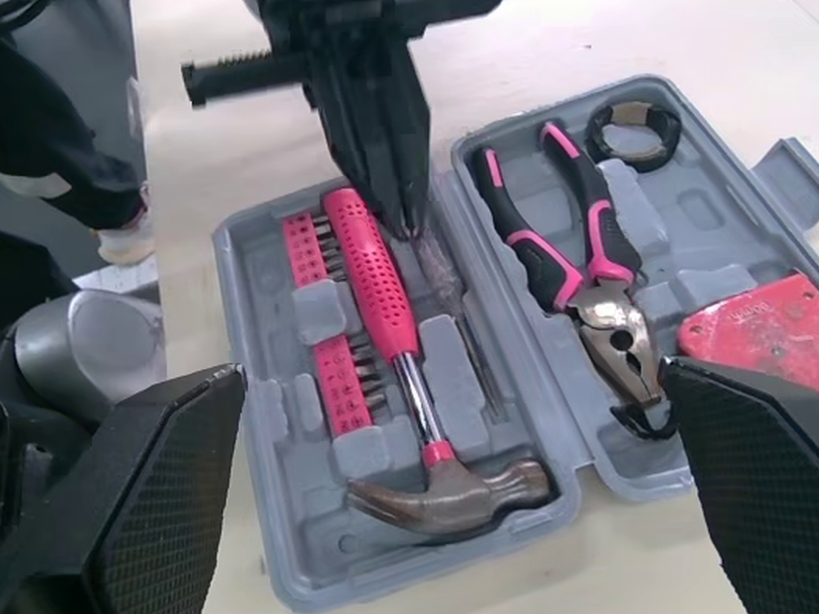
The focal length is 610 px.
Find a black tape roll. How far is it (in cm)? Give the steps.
Location: (652, 116)
Endpoints: (589, 123), (677, 145)
Size in the image = √((677 - 589)² + (145 - 123)²) = 91 px
Real size ≈ 4.3 cm
Distance from the camera = focal length × real size / size in the image = 610 × 4.3 / 91 = 28.8 cm
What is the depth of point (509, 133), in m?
0.309
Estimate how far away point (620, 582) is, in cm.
21.2
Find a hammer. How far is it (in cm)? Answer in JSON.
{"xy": [459, 501], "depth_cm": 22.4}
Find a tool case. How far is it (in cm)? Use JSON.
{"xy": [715, 225], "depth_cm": 26.7}
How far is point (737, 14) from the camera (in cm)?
34.3
